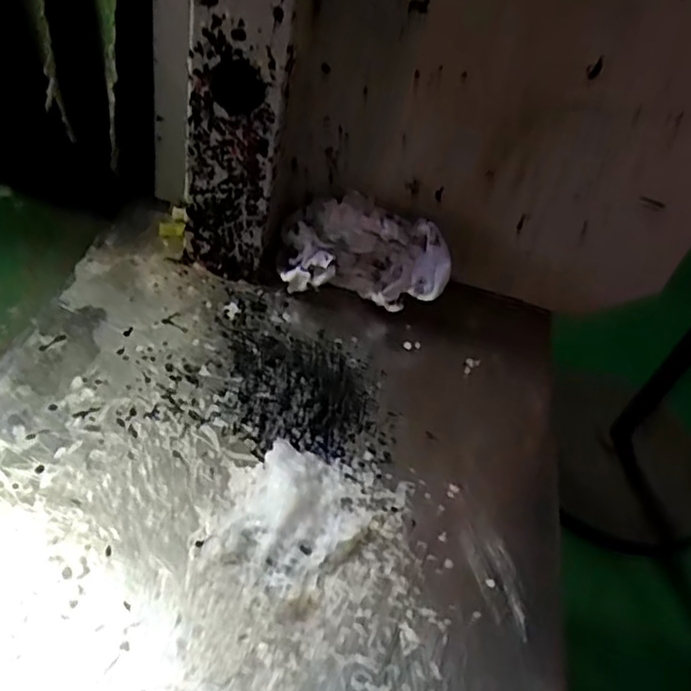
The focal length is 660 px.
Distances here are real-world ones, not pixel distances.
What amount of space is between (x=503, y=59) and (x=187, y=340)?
17.2 centimetres

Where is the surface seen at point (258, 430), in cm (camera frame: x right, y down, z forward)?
(-3.5, 3.4, 26.5)

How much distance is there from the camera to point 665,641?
3.351 ft

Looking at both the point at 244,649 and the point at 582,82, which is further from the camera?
the point at 582,82

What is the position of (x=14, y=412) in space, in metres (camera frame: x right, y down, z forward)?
(-0.126, 0.025, 0.249)

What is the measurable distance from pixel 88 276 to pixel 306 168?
11.7 cm

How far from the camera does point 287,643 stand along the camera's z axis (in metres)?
0.21

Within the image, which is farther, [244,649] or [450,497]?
[450,497]

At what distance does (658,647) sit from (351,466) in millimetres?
983

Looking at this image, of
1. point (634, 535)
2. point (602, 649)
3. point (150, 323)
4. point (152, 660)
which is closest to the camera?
point (152, 660)

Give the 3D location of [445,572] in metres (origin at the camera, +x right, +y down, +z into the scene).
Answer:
(0.036, 0.082, 0.238)

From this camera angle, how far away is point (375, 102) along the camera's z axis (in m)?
0.30

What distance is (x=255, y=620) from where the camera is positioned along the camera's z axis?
21.3 centimetres

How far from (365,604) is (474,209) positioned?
7.63 inches

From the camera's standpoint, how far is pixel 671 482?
1169 millimetres

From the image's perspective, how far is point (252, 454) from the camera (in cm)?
25.6

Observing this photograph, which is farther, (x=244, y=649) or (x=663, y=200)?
(x=663, y=200)

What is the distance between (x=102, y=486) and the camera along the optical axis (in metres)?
0.23

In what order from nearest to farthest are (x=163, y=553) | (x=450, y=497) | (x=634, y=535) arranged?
(x=163, y=553) < (x=450, y=497) < (x=634, y=535)

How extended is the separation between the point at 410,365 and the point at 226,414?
0.09 metres

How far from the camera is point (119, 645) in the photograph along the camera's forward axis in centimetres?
20.1

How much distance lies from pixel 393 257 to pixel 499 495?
0.417 ft

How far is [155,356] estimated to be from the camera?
282mm
